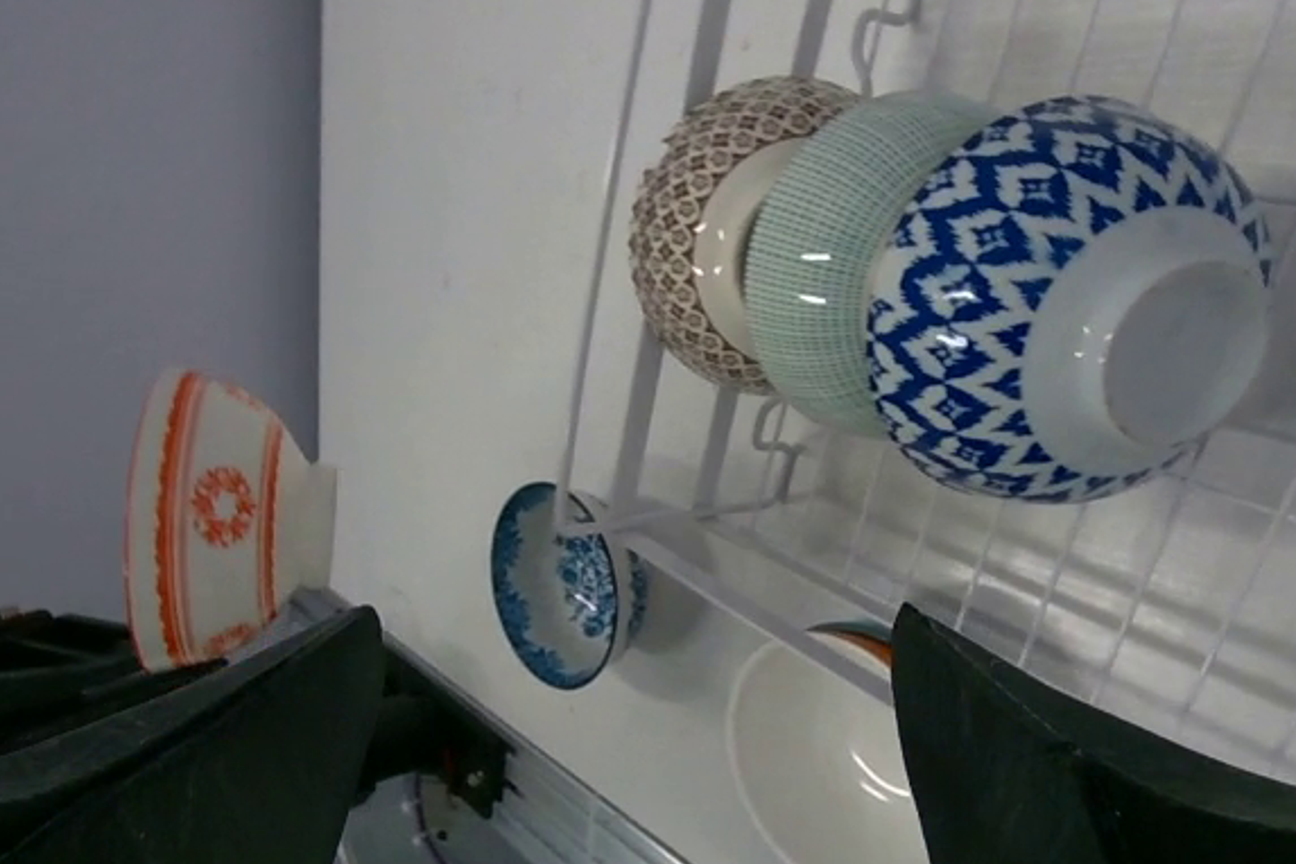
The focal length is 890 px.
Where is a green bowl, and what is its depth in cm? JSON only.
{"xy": [851, 182], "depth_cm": 25.0}
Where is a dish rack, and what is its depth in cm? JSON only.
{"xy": [1197, 600], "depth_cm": 31.6}
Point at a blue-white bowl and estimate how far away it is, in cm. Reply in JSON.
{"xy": [568, 595], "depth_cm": 55.9}
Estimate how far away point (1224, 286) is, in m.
0.209
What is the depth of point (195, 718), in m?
0.096
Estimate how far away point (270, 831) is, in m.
0.109
